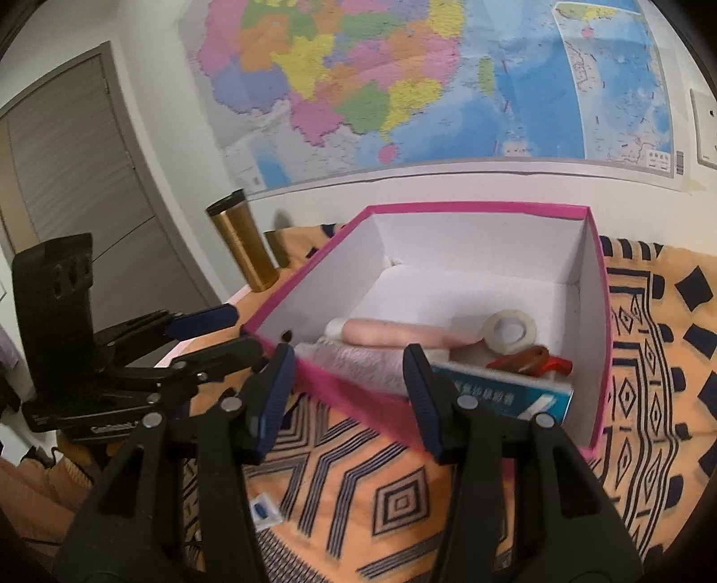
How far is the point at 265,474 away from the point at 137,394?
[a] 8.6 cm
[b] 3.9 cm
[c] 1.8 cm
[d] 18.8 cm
d

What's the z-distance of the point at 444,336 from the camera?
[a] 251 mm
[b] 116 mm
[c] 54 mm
a

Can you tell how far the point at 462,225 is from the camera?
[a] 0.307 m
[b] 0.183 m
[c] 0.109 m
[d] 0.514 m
a

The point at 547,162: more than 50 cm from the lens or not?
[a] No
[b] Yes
a

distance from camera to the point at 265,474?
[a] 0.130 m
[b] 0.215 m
b

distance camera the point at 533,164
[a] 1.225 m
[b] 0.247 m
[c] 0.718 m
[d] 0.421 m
b

